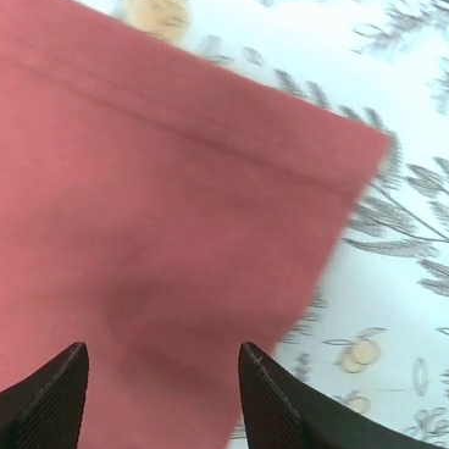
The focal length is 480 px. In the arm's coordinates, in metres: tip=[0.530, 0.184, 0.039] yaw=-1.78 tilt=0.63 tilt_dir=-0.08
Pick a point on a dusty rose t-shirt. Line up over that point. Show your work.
Dusty rose t-shirt: at (15, 178)
Where the gripper would land: (168, 332)
Error right in the picture ≈ -0.051 m
Error up in the picture ≈ 0.053 m
Picture right, in the arm's axes = (cos(yaw), sin(yaw)) = (cos(-1.78), sin(-1.78)) = (-0.208, -0.978)
Picture up, in the arm's axes = (-sin(yaw), cos(yaw)) = (0.978, -0.208)
Move = error right × picture right + error up × picture up = -0.051 × (-0.208, -0.978) + 0.053 × (0.978, -0.208) = (0.062, 0.039) m
New position = tip + move = (0.530, 0.184) + (0.062, 0.039) = (0.592, 0.223) m
Length of the move = √(0.062² + 0.039²) = 0.073 m
Lined up before the move (within 0.02 m)? 0.073 ≥ 0.02, so no
